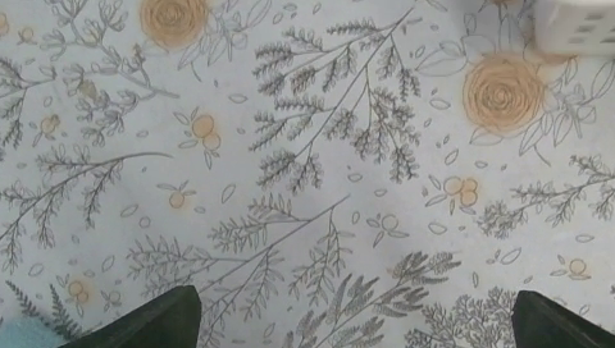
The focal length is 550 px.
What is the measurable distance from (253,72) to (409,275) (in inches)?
5.33

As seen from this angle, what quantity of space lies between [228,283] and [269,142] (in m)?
0.078

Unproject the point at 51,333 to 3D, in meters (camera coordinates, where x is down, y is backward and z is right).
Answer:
(0.086, -0.302, -0.136)

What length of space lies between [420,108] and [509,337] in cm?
12.3

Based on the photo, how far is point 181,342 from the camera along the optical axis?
0.442 ft

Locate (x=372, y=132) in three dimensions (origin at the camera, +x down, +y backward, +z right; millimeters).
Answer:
(-21, -285, 34)

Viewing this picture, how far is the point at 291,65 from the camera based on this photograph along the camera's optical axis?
0.299 meters

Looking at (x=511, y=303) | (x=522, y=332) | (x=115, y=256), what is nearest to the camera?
(x=522, y=332)

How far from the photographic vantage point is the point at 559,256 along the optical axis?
0.255 m

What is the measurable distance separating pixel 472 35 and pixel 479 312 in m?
0.139

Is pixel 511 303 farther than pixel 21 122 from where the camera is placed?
No

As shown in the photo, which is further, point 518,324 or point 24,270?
point 24,270

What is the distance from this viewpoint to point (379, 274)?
276 mm

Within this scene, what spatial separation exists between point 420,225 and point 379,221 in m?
0.021

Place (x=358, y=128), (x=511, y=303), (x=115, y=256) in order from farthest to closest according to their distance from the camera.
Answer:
(x=115, y=256), (x=358, y=128), (x=511, y=303)

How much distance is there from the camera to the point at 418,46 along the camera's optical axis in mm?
283

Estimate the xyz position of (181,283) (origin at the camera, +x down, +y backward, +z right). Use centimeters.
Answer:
(6.0, -30.3, -6.8)

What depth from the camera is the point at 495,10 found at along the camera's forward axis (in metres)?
0.275

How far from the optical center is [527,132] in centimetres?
26.5

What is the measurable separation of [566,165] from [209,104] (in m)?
0.188

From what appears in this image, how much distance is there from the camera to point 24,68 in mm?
340

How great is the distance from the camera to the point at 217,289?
0.975ft

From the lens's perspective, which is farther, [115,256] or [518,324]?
[115,256]
